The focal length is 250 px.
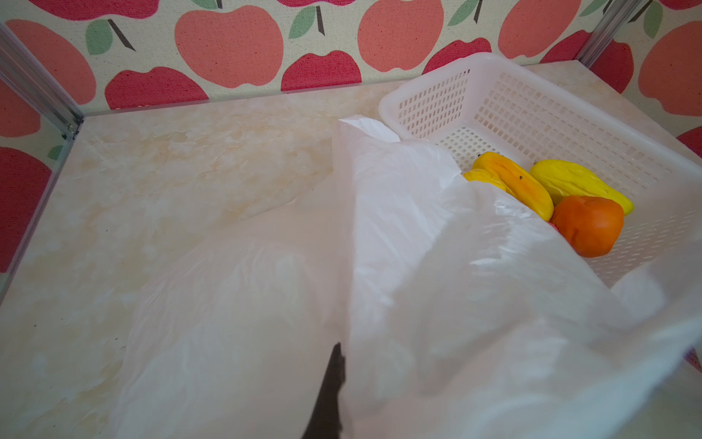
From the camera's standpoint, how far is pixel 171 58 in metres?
0.46

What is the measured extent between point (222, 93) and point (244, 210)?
1.004 feet

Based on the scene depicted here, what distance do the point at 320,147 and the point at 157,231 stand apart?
27.6 cm

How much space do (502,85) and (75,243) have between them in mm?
691

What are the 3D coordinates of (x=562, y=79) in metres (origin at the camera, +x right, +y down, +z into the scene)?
(0.512, -0.297, 0.578)

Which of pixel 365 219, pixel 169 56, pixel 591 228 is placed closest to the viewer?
pixel 365 219

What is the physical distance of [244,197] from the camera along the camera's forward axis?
0.38 metres

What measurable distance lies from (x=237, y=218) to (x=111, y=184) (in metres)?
0.22

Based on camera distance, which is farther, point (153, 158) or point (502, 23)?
point (502, 23)

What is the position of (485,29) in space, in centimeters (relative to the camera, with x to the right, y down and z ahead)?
(31.7, -39.1, 55.6)

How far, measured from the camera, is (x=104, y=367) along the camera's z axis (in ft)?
0.87

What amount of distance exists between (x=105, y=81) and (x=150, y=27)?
0.14m

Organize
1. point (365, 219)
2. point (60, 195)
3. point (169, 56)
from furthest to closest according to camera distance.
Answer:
point (169, 56) → point (60, 195) → point (365, 219)

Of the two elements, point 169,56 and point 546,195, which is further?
point 169,56

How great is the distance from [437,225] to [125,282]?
38.8cm

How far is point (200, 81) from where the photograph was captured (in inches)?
19.74

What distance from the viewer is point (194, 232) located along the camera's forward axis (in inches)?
13.80

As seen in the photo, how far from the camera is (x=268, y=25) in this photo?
45.6 cm

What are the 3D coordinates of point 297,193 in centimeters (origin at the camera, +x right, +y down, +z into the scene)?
(-7.7, -3.1, 39.0)

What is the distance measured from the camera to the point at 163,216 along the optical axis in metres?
0.36

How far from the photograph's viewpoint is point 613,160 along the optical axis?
1.137 feet

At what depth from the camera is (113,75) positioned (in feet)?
1.50

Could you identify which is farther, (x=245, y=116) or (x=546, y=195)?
(x=245, y=116)
